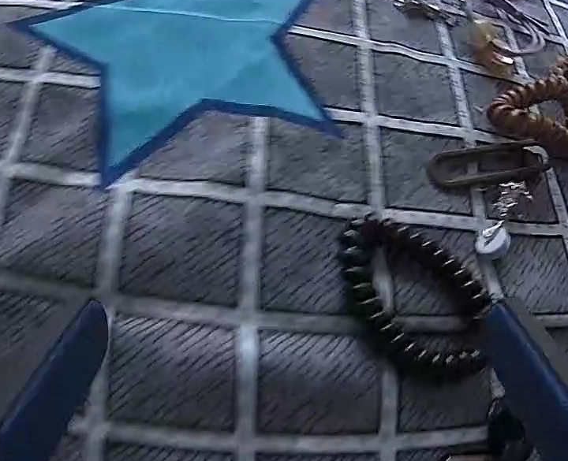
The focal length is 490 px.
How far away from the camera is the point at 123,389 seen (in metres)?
0.130

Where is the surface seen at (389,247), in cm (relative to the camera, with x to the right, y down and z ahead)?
(3.5, 0.6, 15.9)

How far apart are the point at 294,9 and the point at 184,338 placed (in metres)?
0.143

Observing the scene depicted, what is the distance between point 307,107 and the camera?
176 mm

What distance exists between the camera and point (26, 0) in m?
0.171

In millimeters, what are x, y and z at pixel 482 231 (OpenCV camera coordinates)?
(74, 2, 171)

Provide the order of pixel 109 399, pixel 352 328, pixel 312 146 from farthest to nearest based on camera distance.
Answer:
pixel 312 146, pixel 352 328, pixel 109 399

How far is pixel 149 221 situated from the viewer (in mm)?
149

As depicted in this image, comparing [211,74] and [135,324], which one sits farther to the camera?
[211,74]

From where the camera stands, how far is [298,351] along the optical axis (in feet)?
0.472

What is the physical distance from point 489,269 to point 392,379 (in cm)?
5.6

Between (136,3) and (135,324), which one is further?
(136,3)

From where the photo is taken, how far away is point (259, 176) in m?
0.162

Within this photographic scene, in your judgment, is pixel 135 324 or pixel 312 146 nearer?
pixel 135 324

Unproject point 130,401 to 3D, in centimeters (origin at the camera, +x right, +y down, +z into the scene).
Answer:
(-4.4, 5.0, 12.9)

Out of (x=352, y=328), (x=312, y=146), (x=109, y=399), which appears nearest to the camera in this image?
(x=109, y=399)

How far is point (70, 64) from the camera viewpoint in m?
0.164

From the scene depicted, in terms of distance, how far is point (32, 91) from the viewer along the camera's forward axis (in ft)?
0.514

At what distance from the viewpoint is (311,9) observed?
19.6 cm

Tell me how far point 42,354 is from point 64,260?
58mm

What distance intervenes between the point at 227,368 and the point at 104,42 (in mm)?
128

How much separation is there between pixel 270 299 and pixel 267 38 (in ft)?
0.345

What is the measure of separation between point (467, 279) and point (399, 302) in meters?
0.025
